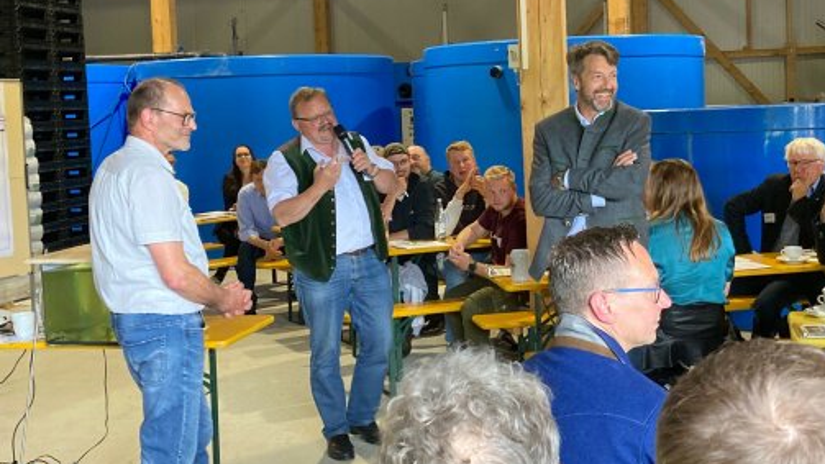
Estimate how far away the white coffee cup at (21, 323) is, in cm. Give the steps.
Edge pixels: (24, 310), (23, 341)
Physical size ≈ 11.7 cm
Size in the image = √((24 - 23)² + (341 - 310)²) = 31 px
Focal length ≈ 1040 px
Distance = focal length × physical size / size in the image = 1040 × 11.7 / 31 = 392.5 cm
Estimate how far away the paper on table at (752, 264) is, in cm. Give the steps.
Edge pixels: (734, 267), (770, 267)
Physical size ≈ 17.5 cm
Size in the image = 770 - 734 = 36 px
Distance = focal length × physical size / size in the image = 1040 × 17.5 / 36 = 505.6 cm
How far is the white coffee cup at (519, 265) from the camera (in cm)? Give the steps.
Edge pixels: (518, 249), (520, 282)
Physical size ≈ 16.0 cm
Size in the image = √((520 - 518)² + (282 - 249)²) = 33 px
Distance = focal length × physical size / size in the image = 1040 × 16.0 / 33 = 504.2 cm
